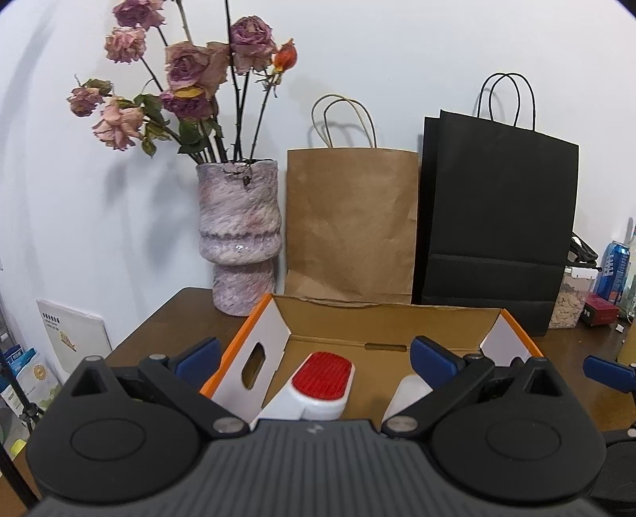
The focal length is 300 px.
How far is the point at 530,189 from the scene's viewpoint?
13.34 inches

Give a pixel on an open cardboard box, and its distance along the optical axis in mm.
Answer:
[393, 322], 380 mm

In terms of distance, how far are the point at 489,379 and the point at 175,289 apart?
63.8 cm

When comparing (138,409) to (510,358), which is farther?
(510,358)

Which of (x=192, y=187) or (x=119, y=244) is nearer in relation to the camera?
(x=192, y=187)

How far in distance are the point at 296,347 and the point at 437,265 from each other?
0.23 meters

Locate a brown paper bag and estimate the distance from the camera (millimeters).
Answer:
(351,222), 436 millimeters

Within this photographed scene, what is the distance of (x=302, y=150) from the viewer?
0.44 meters

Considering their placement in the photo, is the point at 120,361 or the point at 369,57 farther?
the point at 369,57

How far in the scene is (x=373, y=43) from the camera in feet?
1.28

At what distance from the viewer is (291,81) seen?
0.43m

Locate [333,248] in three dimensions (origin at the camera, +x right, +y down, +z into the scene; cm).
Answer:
(2.6, -2.5, 45.1)

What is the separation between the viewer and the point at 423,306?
0.37 meters

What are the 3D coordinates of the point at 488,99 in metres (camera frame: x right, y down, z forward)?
(0.300, -0.290, 0.395)

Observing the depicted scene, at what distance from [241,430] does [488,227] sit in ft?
1.36

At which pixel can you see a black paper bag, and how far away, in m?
[497, 222], 0.363 m

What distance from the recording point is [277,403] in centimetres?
20.6

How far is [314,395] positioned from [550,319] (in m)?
0.43

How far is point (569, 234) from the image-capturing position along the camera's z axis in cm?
33.9

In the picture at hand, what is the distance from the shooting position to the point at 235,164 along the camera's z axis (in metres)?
0.37
